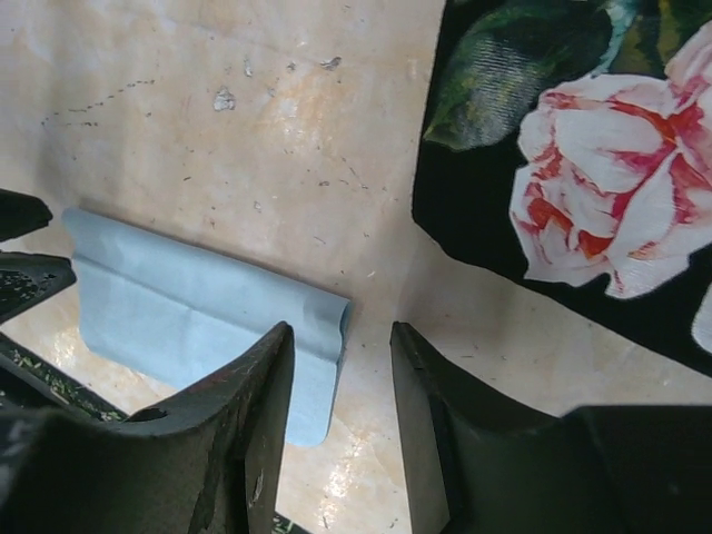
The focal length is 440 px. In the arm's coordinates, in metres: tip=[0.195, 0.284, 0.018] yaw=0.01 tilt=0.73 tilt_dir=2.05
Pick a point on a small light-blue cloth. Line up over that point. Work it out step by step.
Small light-blue cloth: at (171, 310)
Where the gripper would land: (355, 321)
Offset right in the image ≈ -0.085 m
Offset up in the image ≈ -0.008 m, after correcting for the viewing angle (in raw pixels, the point is above the landing spot)
Image right, in the arm's axes = (cos(yaw), sin(yaw)) = (cos(0.01), sin(0.01)) = (1.000, 0.010)
Image up, in the arm's axes = (-sin(yaw), cos(yaw)) = (-0.010, 1.000)
Move = offset right × image right + offset up × image up = -0.085 × (1.000, 0.010) + (-0.008) × (-0.010, 1.000) = (-0.085, -0.009) m
Goal = tip + move = (0.195, 0.284) + (-0.085, -0.009) = (0.110, 0.275) m
Distance to move = √((-0.085)² + (-0.009)²) = 0.085 m
Lined up to begin with (within 0.02 m)? 0.085 ≥ 0.02, so no
